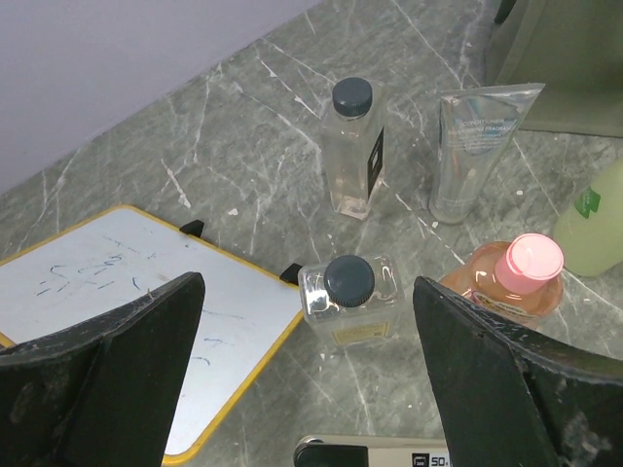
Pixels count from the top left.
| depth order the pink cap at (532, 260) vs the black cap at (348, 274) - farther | black cap |
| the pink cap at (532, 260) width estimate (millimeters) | 39 |
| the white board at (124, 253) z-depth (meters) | 0.43 |
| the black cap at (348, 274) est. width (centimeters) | 3 |
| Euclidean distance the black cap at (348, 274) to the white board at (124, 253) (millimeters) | 292 |
